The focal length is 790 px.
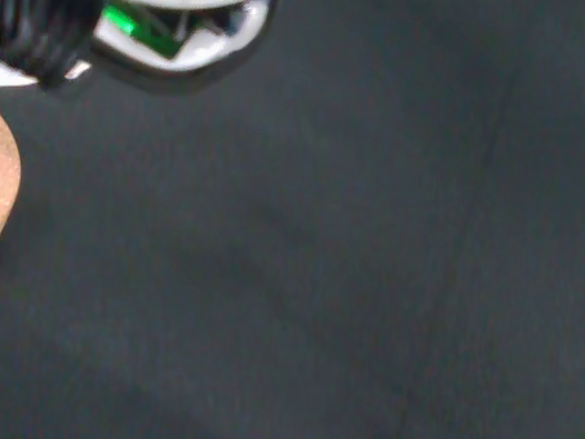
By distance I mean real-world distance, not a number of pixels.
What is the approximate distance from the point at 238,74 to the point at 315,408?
0.172 metres

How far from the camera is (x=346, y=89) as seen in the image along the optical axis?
0.438m

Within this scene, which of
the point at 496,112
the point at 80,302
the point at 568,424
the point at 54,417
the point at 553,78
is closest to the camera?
the point at 54,417

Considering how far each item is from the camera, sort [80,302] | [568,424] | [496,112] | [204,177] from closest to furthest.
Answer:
1. [80,302]
2. [204,177]
3. [568,424]
4. [496,112]

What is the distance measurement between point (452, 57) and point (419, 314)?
0.188 meters

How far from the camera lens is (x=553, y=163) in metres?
0.503

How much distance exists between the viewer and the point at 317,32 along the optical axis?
0.446 meters

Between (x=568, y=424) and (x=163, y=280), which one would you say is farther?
(x=568, y=424)

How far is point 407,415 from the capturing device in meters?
0.362

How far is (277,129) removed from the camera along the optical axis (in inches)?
15.73

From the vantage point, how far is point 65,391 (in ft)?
0.964

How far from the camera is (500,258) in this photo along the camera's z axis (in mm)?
440

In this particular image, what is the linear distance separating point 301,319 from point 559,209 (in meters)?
0.214

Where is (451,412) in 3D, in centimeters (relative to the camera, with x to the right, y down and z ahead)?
(7.7, 9.3, 37.5)

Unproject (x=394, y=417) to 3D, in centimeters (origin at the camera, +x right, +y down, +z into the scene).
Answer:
(4.7, 9.1, 35.8)

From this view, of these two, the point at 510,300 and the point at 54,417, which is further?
the point at 510,300

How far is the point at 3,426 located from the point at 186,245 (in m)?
0.104

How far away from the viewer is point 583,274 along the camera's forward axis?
47.0 centimetres

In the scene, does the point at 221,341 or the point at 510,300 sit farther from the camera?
the point at 510,300

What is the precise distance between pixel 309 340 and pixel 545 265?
0.176 m

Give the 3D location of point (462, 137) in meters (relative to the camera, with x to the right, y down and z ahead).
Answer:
(0.102, -0.049, 0.470)

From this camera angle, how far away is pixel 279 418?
33.0 cm

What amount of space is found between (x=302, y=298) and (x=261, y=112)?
10.0 cm
